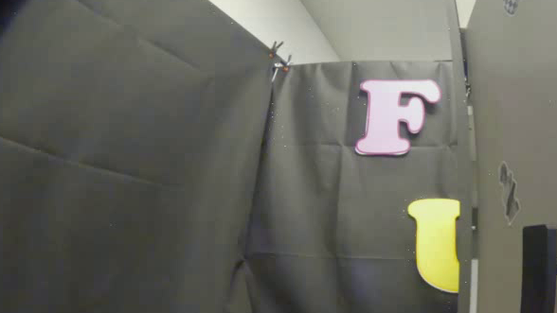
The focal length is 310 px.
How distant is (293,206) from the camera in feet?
3.58

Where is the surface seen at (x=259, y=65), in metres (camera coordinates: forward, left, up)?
(1.377, 0.119, 0.476)

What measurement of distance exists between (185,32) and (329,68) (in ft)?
2.30

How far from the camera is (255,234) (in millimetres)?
1089

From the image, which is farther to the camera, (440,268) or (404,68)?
(404,68)

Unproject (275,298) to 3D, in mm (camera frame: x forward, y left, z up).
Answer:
(964, 47, -550)

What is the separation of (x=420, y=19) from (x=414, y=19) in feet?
0.20

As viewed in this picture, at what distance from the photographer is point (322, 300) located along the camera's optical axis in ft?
2.95

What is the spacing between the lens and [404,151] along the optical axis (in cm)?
103.5

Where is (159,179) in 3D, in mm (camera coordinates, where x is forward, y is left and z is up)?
(868, 367, -61)

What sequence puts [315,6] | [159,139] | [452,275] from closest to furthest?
[452,275]
[159,139]
[315,6]

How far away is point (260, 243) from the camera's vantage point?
1.07 metres

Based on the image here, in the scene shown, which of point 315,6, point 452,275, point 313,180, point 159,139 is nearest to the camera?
point 452,275

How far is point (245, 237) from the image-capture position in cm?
108.4

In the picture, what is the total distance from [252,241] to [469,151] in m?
0.88

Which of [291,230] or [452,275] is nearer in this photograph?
[452,275]

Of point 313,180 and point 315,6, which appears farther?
point 315,6

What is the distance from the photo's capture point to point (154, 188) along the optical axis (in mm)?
845

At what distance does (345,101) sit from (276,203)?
1.821ft

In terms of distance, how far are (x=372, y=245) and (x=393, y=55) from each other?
10.625 ft

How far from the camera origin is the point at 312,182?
111.1 cm

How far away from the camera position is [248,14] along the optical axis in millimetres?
2223

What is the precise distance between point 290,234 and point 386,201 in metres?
0.36
